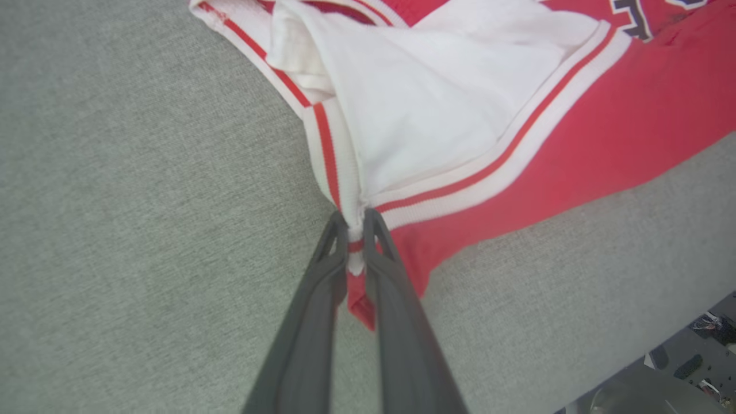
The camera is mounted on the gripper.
For this image, is point (62, 258) less than 2 inches away from the camera? Answer in JSON.
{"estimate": false}
How far is point (75, 351) from me, looking through this camera (inches)? Answer in JSON.
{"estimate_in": 4.9}
How far from point (407, 171) is point (62, 258) (inches)? Answer in JSON.
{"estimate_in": 6.6}
